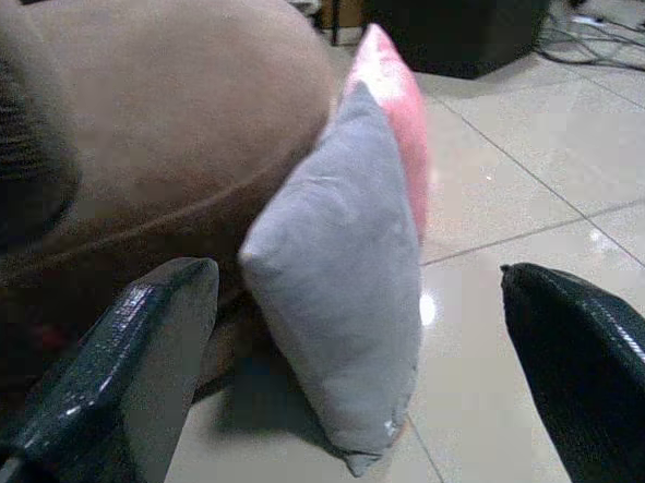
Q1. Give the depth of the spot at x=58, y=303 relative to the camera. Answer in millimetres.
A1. 395 millimetres

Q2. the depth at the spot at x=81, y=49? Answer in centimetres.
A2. 53.2 centimetres

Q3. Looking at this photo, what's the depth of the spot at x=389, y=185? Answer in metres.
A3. 0.432 metres

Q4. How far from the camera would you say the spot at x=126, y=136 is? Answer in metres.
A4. 0.420 metres

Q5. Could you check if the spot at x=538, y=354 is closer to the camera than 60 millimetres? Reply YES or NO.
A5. NO

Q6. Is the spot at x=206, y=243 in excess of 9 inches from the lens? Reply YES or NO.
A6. YES

